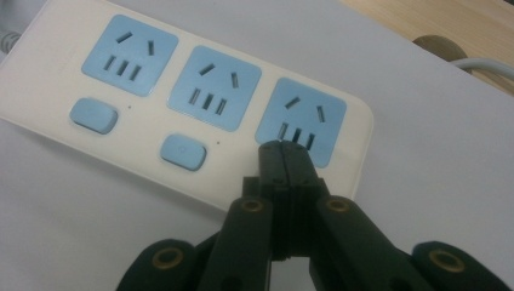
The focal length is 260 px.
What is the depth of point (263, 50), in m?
0.16
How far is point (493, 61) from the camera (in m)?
0.19
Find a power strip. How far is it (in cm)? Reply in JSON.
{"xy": [163, 102], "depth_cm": 11.7}
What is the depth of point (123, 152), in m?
0.11
